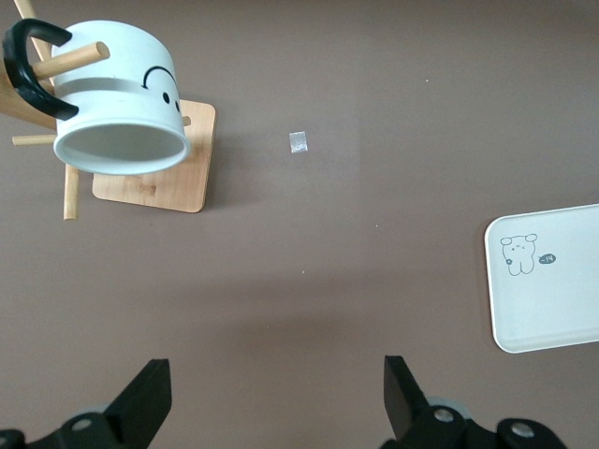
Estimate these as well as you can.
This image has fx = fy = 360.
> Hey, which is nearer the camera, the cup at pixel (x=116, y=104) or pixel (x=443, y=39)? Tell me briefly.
Going with the cup at pixel (x=116, y=104).
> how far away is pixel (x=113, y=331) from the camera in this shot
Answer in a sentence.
The depth is 55.2 centimetres.
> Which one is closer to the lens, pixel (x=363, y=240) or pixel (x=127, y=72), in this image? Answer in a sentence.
Pretty sure it's pixel (x=127, y=72).
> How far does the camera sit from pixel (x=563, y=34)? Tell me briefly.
55.2 centimetres from the camera.
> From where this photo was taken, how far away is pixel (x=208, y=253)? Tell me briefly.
Approximately 55.0 centimetres.
